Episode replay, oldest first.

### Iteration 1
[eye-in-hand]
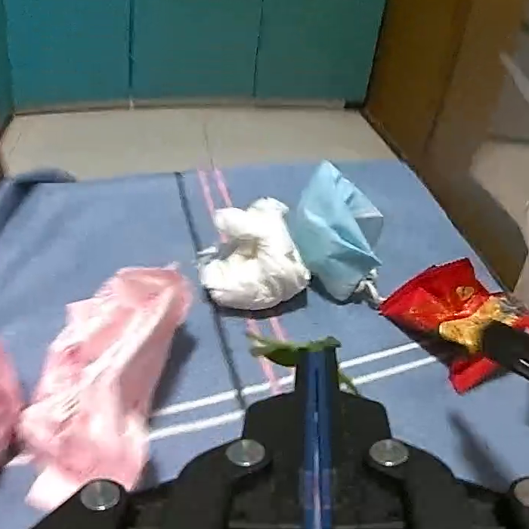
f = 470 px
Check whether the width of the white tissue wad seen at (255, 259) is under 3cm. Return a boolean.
False


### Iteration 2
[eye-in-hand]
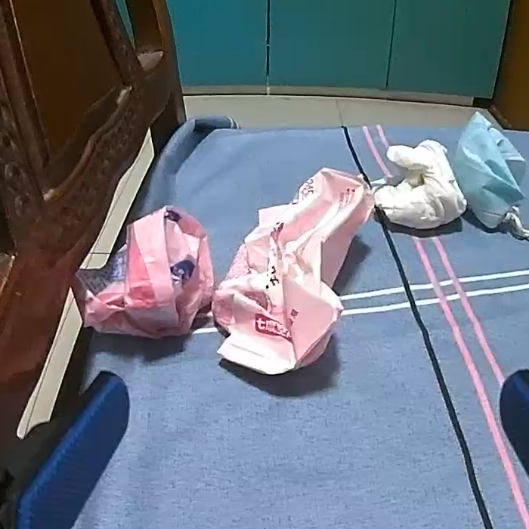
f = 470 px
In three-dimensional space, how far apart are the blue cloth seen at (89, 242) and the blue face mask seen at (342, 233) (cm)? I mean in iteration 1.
roughly 18.6cm

